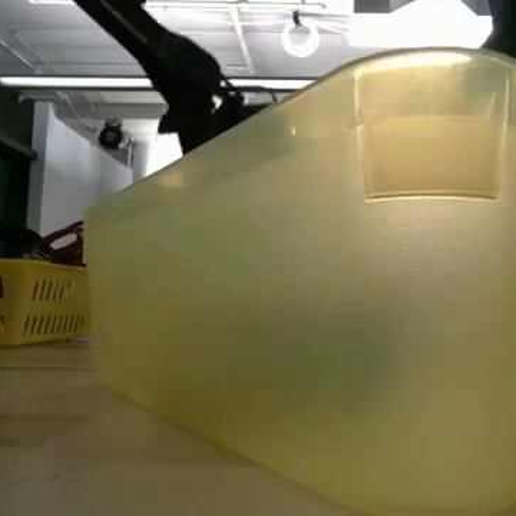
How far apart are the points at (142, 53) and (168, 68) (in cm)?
3.9
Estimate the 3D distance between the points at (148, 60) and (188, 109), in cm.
6.5
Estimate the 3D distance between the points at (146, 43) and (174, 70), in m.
0.042
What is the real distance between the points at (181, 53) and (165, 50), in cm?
1.6
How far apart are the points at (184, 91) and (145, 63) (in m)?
0.060
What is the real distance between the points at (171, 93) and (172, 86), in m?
0.016
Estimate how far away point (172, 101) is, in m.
0.545
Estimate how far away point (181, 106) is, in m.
0.546
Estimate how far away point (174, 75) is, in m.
0.506
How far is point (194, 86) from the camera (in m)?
0.516
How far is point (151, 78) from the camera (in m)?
0.540
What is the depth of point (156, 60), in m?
0.502
